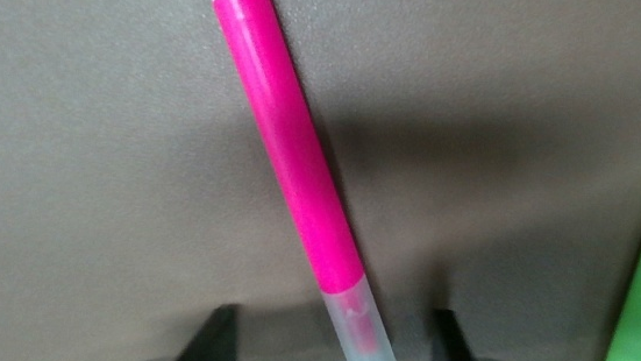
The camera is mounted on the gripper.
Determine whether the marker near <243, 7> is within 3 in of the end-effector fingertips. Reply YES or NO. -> NO
